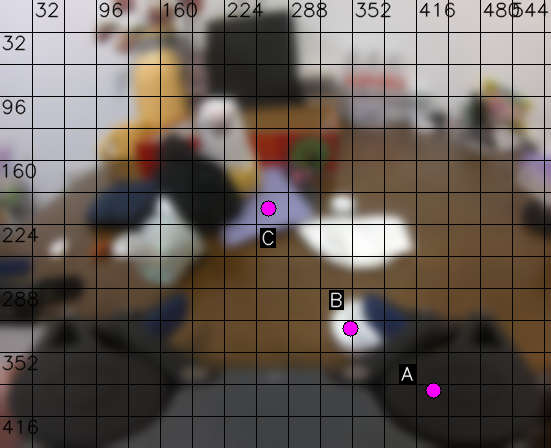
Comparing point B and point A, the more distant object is point B.
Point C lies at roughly 11.7 inches from the camera.
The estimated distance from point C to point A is 10.3 inches.
